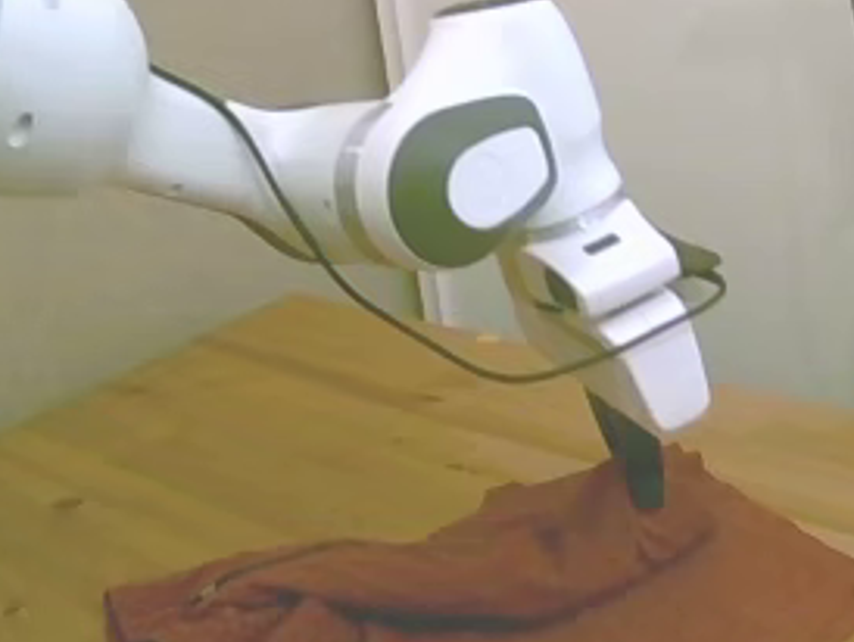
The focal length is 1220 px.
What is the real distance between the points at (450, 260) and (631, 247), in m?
0.113
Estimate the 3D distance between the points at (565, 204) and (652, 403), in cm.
12.2
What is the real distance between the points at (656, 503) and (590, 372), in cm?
10.8
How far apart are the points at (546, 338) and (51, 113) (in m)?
0.416
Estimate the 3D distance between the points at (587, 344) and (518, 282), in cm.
5.7
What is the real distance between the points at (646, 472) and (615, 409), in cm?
5.1
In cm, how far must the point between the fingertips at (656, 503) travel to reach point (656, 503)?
1.1
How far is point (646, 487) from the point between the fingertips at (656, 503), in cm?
2.5
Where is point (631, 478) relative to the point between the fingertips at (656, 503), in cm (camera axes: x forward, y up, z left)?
-1.1, 1.9, 1.8
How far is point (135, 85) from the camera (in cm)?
52.0
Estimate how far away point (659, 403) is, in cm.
67.3
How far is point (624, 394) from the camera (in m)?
0.708
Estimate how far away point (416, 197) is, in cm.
62.2
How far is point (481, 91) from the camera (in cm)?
65.9
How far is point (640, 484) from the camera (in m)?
0.779
